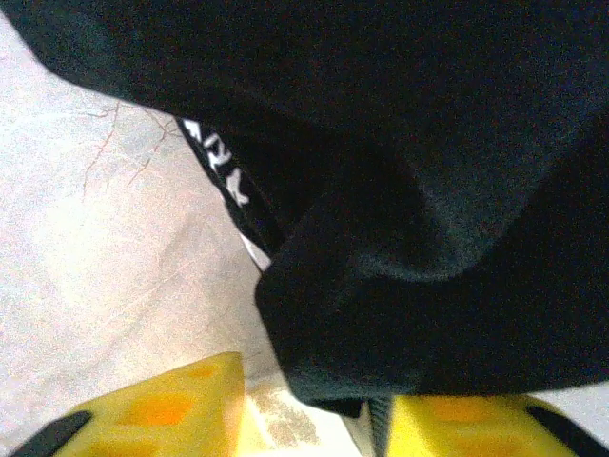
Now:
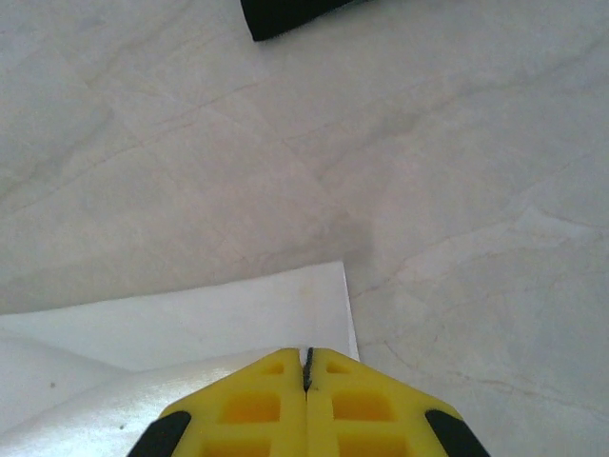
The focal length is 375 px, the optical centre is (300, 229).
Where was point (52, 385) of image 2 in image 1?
out of view
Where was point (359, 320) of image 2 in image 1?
out of view
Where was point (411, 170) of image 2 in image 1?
out of view
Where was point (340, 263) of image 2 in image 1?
out of view
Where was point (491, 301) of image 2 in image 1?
out of view
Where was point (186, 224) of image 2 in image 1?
out of view
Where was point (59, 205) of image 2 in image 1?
out of view
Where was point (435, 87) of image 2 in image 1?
out of view
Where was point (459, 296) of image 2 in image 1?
out of view
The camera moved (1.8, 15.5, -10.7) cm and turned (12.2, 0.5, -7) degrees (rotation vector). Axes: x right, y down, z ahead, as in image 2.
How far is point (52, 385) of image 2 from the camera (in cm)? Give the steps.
Same point in image 1: out of view, so can't triangulate
Depth ≈ 19.6 cm
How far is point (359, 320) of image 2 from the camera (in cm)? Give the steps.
Same point in image 1: out of view, so can't triangulate
Depth ≈ 18.2 cm
